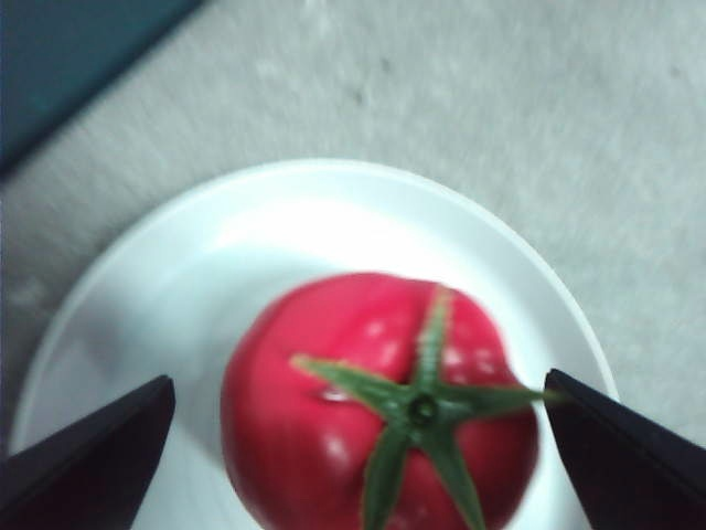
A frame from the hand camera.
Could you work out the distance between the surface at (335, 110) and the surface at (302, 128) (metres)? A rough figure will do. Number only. 0.02
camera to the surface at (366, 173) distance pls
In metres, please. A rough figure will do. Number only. 0.19
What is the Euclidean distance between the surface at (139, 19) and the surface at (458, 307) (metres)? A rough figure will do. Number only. 0.18
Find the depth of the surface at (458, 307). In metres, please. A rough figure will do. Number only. 0.13
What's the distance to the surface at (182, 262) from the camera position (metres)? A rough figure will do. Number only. 0.17
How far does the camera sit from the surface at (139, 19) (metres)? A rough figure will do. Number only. 0.21
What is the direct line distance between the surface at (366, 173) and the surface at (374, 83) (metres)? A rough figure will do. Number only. 0.06
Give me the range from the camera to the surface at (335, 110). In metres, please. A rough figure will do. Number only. 0.22
